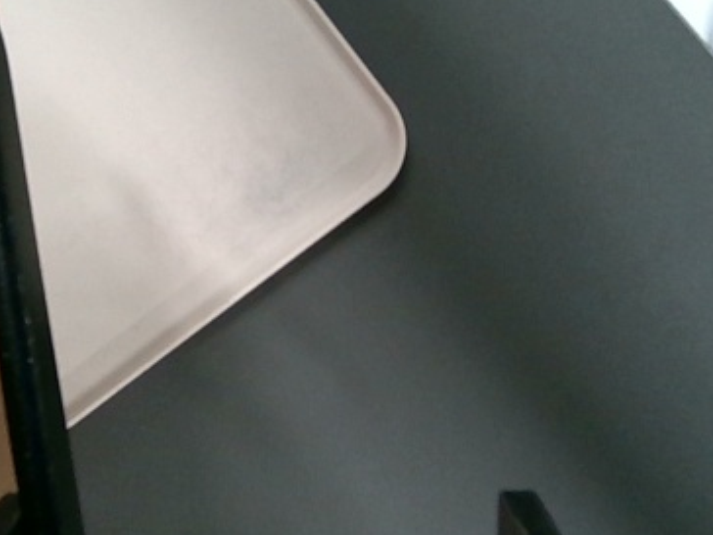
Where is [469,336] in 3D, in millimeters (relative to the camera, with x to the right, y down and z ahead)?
(60, 37, 414)

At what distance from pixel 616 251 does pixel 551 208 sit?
43mm

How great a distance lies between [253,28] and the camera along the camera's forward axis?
40.7 centimetres

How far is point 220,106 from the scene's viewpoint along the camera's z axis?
0.41 metres

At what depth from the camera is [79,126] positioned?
400 mm

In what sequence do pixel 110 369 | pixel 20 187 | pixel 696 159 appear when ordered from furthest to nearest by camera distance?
pixel 696 159, pixel 110 369, pixel 20 187

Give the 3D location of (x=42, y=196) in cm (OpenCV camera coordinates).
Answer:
(-17.0, -3.8, 39.8)

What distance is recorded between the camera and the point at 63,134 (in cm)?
39.9

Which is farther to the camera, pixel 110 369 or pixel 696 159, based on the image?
pixel 696 159

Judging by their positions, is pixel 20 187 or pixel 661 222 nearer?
pixel 20 187

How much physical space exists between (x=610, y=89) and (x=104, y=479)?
13.69 inches

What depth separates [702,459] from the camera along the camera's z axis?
0.42 m

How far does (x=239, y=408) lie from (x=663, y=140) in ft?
0.90

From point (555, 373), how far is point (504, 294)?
0.05 metres

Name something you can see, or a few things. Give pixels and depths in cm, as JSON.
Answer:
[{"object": "handle bar", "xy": [4, 267], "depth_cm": 12.4}]

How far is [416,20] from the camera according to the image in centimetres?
41.5

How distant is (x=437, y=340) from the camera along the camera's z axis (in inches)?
16.26

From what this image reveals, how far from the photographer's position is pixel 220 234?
1.327ft
